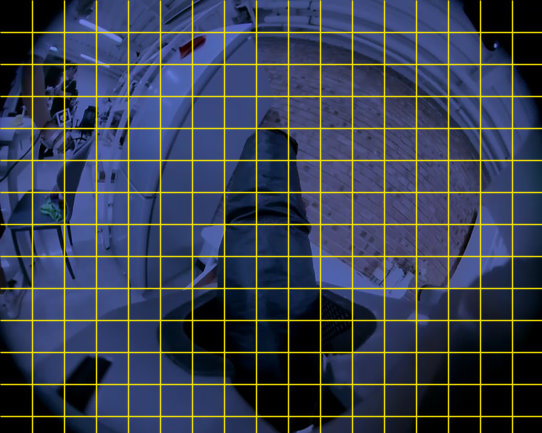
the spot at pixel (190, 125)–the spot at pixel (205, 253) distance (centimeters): 96.0
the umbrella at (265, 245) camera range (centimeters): 8.3
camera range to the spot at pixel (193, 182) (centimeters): 57.9
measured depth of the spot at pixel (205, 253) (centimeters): 102.0
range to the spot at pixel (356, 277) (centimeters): 60.9
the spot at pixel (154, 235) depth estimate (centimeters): 49.2
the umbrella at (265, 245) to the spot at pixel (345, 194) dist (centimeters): 82.7
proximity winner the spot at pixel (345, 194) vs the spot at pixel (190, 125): spot at pixel (190, 125)
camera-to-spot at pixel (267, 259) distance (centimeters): 7.9
